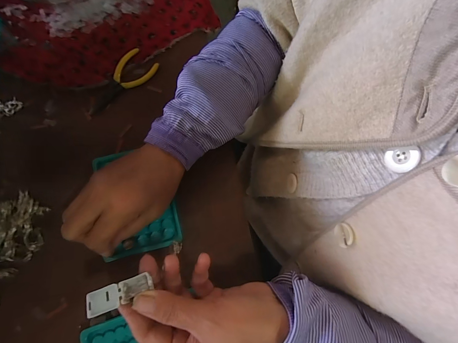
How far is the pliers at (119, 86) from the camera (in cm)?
36.5
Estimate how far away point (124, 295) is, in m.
0.210
